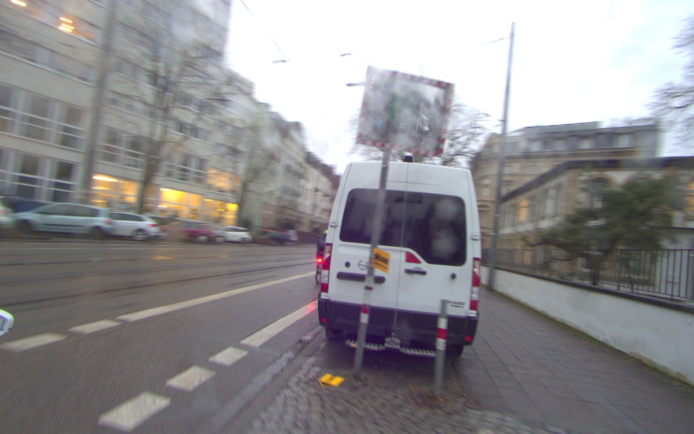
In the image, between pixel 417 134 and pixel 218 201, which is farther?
pixel 218 201

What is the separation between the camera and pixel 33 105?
2566 centimetres

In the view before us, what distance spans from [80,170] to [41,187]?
2.52 metres

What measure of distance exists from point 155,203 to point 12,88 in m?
13.2

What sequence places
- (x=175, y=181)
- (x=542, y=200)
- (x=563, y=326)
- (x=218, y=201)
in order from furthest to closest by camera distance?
(x=218, y=201) → (x=175, y=181) → (x=542, y=200) → (x=563, y=326)

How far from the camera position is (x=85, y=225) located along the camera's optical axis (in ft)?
54.5

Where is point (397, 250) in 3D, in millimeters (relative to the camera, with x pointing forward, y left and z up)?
(4438, -612, -281)

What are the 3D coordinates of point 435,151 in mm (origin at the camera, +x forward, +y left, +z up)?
(3624, -882, 738)

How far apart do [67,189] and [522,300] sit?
28.4 meters

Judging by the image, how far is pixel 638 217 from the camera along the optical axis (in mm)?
15283

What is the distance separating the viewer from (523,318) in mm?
8883

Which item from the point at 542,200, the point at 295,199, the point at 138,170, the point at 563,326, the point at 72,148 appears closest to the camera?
the point at 563,326

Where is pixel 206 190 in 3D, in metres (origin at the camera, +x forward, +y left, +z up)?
(38.60, 15.37, 3.76)

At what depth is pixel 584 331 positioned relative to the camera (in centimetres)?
738

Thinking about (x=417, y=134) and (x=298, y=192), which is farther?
(x=298, y=192)

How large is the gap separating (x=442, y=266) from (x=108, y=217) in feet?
59.6

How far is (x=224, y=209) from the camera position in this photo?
45044 millimetres

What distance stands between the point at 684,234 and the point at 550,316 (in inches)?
594

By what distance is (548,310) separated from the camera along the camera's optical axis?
9.32 meters

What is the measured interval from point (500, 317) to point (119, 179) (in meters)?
32.3

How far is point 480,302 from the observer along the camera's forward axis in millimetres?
4356

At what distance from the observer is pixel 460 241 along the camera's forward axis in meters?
4.27

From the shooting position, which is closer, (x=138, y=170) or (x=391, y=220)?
(x=391, y=220)
